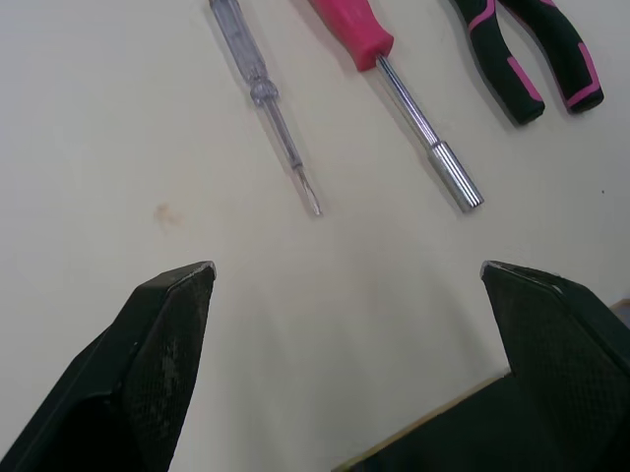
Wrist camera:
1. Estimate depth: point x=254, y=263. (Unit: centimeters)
17 cm
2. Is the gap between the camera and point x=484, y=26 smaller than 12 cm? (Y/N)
N
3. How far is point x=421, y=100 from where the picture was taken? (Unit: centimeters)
20 cm
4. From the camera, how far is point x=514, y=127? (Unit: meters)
0.20 m
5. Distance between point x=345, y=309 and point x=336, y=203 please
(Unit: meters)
0.05 m
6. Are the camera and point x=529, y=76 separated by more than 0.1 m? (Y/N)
Y
